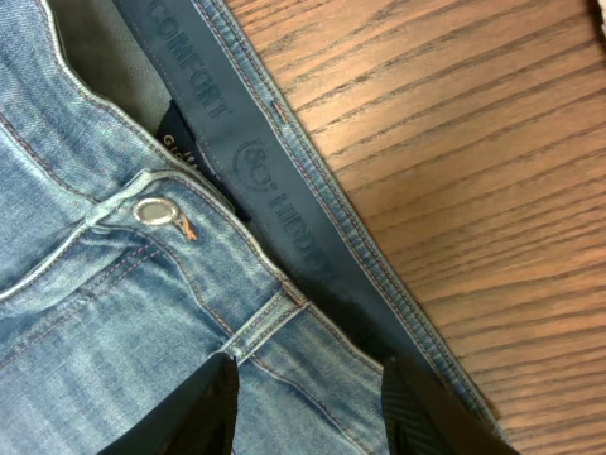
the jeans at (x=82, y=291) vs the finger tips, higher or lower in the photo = higher
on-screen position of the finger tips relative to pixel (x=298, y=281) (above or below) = below
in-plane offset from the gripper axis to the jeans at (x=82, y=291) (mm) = 101 left, 31 down
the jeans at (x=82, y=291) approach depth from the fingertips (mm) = 80
